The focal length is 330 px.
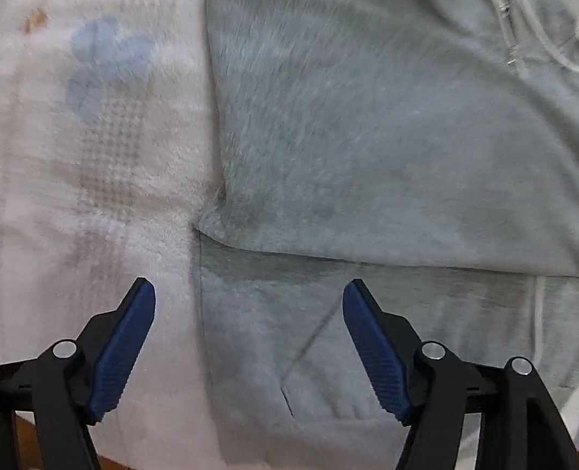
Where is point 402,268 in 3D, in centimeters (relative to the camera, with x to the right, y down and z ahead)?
(9.2, 2.9, 25.8)

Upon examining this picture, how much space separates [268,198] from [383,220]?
9.0 cm

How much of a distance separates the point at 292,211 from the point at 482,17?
268 mm

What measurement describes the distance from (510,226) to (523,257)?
3.7cm

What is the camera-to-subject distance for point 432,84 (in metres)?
0.236

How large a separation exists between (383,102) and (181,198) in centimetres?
17.2

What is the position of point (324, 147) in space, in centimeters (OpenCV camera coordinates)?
(2.7, -6.5, 23.9)

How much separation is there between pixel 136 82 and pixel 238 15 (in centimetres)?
10.1

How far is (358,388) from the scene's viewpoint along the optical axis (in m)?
0.271

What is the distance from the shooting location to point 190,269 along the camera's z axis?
0.824 feet

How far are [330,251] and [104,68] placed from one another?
0.246 m

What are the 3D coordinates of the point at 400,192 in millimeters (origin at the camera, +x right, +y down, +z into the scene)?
(87, -31, 247)

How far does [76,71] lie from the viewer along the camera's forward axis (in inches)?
8.93

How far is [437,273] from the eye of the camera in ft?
0.852

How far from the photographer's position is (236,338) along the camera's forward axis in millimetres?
258

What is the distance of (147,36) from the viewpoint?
227 millimetres

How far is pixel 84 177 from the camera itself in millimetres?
240

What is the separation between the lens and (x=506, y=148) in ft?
0.811
